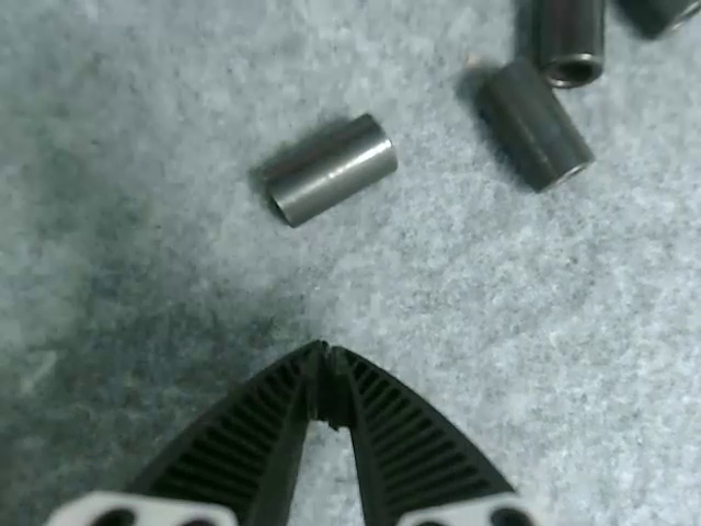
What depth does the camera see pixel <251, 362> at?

0.133 m

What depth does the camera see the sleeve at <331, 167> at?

0.127 m

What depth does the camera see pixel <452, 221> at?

0.140 m

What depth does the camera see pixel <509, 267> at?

0.139 m

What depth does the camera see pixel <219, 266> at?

0.136 m

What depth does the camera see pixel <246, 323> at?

0.135 m

